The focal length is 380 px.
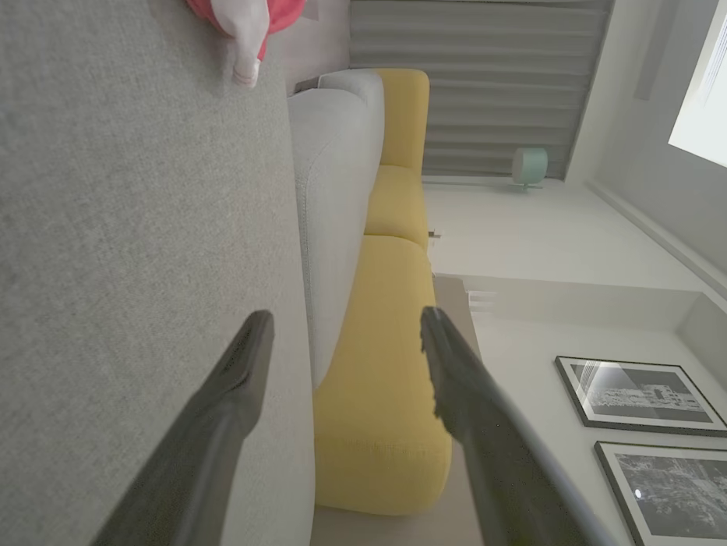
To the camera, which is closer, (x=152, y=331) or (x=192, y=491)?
(x=192, y=491)

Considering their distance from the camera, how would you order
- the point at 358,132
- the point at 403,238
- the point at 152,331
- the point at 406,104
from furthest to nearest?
the point at 406,104, the point at 403,238, the point at 358,132, the point at 152,331

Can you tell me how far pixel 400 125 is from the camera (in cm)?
286.2

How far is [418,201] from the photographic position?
2.27m

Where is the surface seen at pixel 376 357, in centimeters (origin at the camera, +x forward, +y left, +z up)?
(110.5, -3.7, -24.6)

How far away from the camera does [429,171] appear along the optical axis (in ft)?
13.02

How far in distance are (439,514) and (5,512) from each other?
1143 millimetres

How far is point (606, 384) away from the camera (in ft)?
5.87

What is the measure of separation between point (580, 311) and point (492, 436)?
2456 millimetres

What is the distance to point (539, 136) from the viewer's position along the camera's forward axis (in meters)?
3.73

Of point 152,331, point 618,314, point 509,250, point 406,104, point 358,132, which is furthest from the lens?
point 406,104

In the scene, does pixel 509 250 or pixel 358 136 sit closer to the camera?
pixel 358 136

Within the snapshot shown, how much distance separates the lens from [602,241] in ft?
8.62

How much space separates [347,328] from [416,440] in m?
0.42

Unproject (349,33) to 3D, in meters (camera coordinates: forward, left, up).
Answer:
(3.317, 0.124, 2.070)

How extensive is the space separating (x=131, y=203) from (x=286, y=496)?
0.37 metres

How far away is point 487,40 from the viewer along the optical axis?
337.1 centimetres

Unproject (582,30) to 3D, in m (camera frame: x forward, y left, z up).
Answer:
(3.271, -1.839, 2.045)

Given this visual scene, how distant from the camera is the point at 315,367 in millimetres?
851

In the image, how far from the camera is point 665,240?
2.58 m

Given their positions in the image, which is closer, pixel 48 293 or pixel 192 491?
pixel 192 491

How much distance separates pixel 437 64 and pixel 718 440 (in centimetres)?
332.9

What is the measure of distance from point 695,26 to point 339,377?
342.4 cm
